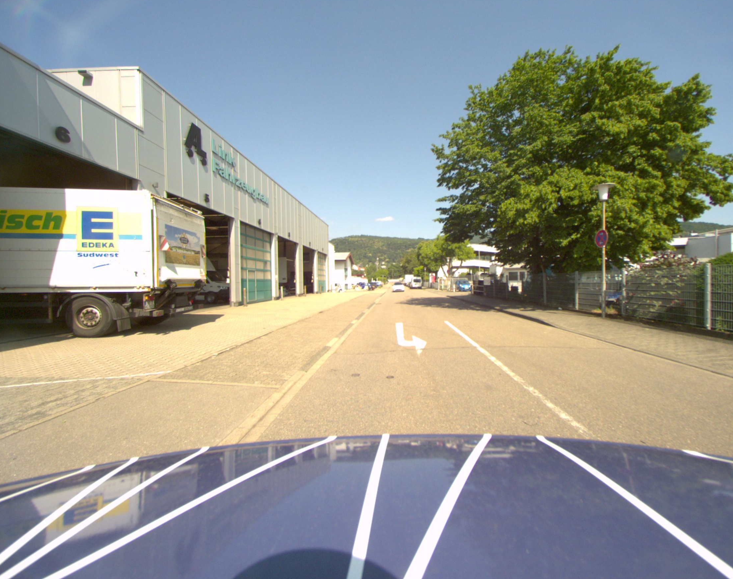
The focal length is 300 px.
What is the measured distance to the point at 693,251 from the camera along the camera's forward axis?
50.7m

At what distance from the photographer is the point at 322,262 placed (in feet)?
119

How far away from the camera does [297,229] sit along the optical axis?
26612 millimetres

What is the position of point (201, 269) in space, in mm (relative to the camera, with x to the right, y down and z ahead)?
(-5244, -668, 10040)

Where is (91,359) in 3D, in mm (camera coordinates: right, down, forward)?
(-5547, 1415, 6540)

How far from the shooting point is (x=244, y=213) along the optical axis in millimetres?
17440

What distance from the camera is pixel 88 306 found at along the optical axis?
7.69 m

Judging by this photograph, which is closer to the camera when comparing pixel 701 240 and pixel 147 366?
pixel 147 366

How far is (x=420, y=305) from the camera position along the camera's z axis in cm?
1976

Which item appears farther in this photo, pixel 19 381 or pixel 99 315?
pixel 99 315

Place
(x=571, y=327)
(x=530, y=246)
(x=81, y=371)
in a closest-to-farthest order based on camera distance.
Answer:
(x=81, y=371), (x=571, y=327), (x=530, y=246)

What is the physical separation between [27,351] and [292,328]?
5953 millimetres

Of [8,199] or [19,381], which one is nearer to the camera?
[19,381]

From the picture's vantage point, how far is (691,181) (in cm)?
1144

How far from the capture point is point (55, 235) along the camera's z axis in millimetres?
7577

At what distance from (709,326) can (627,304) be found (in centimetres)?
256

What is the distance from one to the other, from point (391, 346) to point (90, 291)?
7.35 meters

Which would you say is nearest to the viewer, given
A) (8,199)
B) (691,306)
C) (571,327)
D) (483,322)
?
(691,306)

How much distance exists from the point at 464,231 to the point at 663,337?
1089 centimetres

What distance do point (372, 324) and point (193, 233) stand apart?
6.68 m

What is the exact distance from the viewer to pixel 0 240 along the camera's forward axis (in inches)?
297

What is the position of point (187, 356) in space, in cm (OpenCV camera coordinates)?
(-376, 142, 667)

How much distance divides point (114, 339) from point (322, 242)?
27522 millimetres
